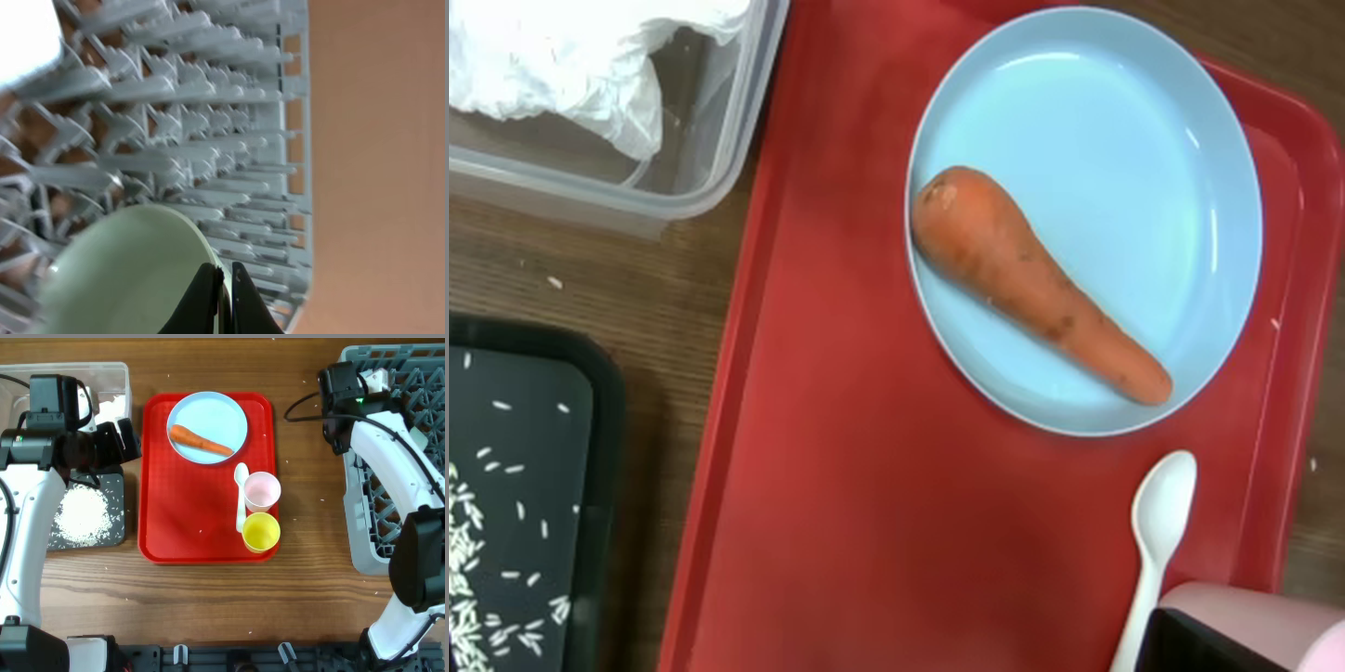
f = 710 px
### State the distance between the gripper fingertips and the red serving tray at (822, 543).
8.0 in.

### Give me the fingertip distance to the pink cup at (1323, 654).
10.7 in.

